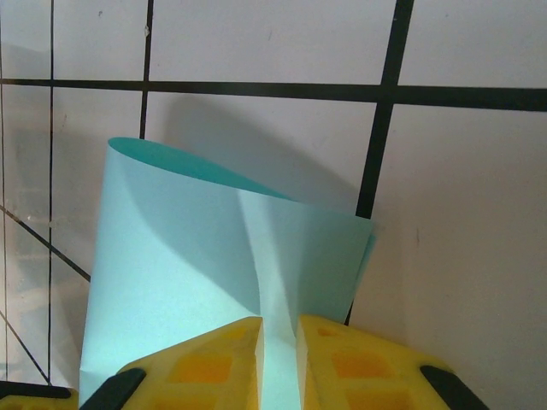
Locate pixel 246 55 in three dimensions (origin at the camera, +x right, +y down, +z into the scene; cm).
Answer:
(-0.8, -4.6, 10.1)

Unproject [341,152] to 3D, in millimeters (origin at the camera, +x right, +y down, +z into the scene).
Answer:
(17, -14, 84)

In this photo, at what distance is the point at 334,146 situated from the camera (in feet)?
0.278

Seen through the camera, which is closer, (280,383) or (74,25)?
(280,383)

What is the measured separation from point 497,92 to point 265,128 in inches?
2.23

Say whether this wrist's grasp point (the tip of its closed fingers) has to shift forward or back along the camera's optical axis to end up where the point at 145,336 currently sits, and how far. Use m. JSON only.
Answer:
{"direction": "forward", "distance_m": 0.027}

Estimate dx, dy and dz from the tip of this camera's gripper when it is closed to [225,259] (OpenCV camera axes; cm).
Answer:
(-1.6, -1.9, 0.7)

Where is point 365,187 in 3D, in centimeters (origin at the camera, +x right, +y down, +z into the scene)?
(2.2, -0.5, 8.0)

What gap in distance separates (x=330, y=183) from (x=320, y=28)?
0.039m

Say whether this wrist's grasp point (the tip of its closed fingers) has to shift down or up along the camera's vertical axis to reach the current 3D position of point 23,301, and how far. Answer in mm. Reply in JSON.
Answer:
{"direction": "down", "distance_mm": 38}

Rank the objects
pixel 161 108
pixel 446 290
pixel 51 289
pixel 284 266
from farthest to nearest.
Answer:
pixel 51 289 > pixel 161 108 > pixel 284 266 > pixel 446 290

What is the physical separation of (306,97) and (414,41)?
0.093ft

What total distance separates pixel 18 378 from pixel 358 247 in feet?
1.102

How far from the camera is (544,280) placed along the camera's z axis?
60mm

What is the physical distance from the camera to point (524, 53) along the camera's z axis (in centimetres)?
6.0

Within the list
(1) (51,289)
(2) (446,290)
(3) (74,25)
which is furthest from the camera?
(1) (51,289)

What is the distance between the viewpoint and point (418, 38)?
0.071m

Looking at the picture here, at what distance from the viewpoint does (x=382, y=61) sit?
0.076 metres

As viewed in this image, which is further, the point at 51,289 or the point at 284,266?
the point at 51,289

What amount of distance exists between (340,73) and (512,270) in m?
0.056

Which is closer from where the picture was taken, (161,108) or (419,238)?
(419,238)

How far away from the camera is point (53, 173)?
20.2 centimetres

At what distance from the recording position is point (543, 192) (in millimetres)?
60

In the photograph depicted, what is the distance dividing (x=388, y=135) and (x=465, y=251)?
30mm

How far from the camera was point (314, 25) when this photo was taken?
8.6 centimetres

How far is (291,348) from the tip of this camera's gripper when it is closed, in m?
0.006

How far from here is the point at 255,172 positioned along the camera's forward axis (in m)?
0.101
